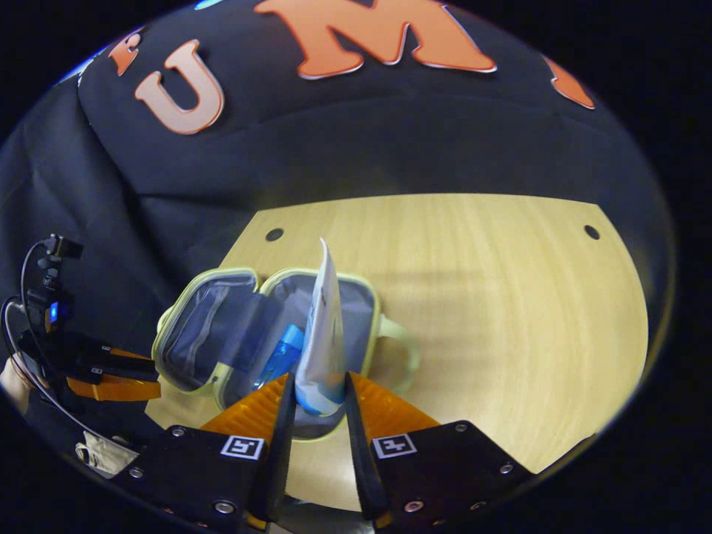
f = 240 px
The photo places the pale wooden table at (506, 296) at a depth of 35.8 centimetres.
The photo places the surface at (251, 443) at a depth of 5.6 centimetres.
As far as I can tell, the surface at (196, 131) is 35.3 centimetres from the camera.
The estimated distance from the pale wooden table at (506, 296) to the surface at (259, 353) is 45.3 centimetres.
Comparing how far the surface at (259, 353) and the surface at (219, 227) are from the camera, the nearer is the surface at (259, 353).
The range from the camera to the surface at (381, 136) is 41.4 centimetres.
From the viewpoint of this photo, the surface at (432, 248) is 46.3 centimetres away.
